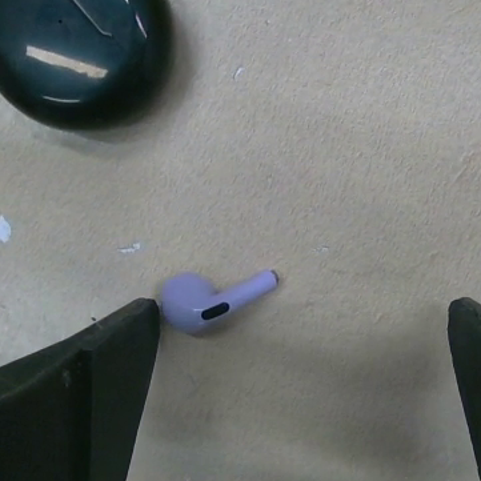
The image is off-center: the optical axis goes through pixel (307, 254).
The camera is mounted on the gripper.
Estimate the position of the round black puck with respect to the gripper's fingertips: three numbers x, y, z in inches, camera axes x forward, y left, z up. [-1.0, 2.2, 2.8]
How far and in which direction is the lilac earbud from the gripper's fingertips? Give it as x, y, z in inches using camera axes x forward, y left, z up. [-0.3, 1.0, 0.1]
